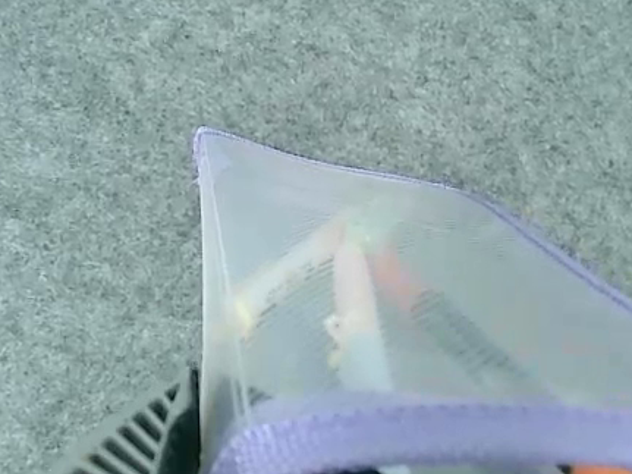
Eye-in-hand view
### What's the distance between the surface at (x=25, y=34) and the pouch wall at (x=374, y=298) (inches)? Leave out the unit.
7.2

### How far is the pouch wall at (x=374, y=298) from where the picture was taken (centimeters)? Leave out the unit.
26.4

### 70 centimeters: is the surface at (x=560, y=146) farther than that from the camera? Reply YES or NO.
NO

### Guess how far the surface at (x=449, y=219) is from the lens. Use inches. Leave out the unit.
11.6

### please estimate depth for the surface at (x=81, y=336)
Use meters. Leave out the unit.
0.254

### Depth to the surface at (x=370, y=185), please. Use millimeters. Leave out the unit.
294

